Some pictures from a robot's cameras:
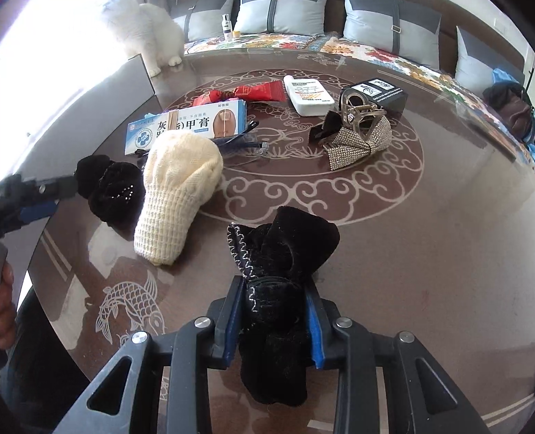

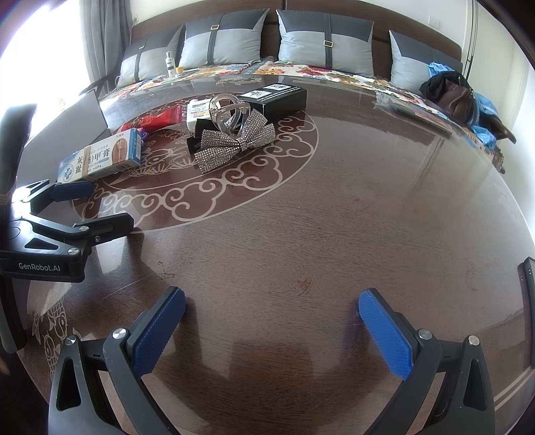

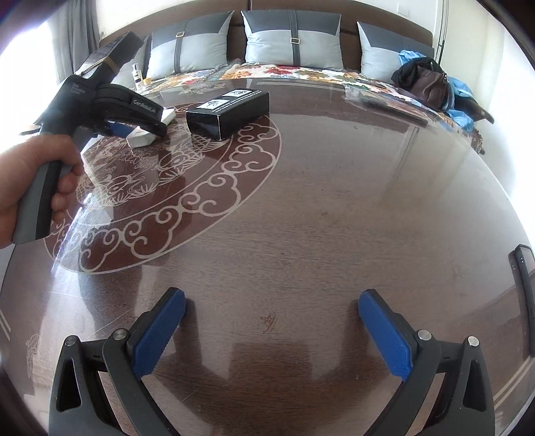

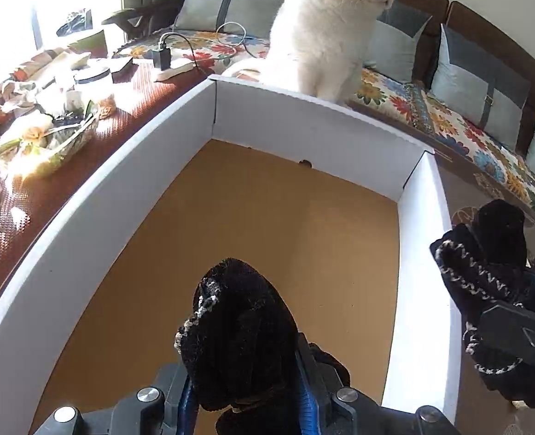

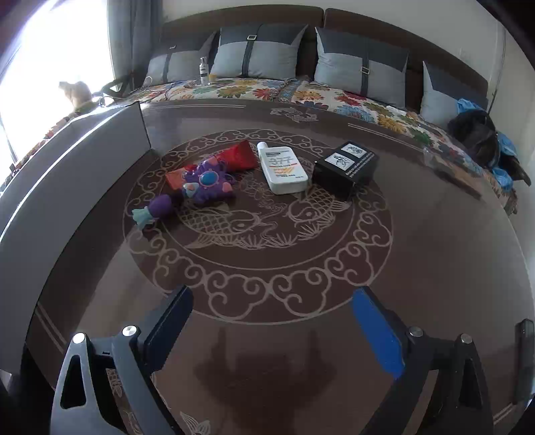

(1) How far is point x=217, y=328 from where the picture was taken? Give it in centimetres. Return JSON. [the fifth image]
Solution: {"estimate_cm": 15.1}
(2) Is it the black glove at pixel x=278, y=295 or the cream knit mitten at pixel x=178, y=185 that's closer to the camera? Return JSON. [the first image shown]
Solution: {"estimate": "black glove"}
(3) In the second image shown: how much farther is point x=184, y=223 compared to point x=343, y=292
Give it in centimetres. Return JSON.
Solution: {"estimate_cm": 3.0}
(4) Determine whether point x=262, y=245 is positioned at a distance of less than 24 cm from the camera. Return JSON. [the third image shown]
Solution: {"estimate": true}
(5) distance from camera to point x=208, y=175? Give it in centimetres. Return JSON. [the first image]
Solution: {"estimate_cm": 14.3}
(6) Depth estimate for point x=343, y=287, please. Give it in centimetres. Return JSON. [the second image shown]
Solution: {"estimate_cm": 11.7}
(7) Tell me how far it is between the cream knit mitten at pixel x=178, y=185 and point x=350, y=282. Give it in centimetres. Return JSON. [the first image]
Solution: {"estimate_cm": 13.5}
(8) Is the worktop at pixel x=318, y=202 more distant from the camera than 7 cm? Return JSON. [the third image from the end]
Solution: {"estimate": true}
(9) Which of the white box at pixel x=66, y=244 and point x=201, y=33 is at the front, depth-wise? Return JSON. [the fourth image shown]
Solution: {"estimate": "white box at pixel x=66, y=244"}
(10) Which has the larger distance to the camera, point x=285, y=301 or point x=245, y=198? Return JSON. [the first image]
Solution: {"estimate": "point x=245, y=198"}
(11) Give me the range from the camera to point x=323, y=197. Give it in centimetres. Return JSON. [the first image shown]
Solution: {"estimate_cm": 16.7}
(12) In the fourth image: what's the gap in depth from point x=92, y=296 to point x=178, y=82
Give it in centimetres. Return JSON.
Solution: {"estimate_cm": 48.9}
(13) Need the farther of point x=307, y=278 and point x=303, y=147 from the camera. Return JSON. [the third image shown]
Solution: {"estimate": "point x=303, y=147"}
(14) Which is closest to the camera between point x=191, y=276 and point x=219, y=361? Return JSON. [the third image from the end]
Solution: {"estimate": "point x=219, y=361"}
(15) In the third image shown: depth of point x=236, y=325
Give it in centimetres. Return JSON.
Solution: {"estimate_cm": 10.5}
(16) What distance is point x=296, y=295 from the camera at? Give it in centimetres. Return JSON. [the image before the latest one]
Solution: {"estimate_cm": 26.8}
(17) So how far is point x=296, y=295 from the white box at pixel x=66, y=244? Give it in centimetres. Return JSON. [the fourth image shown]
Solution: {"estimate_cm": 21.1}
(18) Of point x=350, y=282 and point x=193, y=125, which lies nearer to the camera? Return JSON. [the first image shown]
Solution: {"estimate": "point x=350, y=282"}
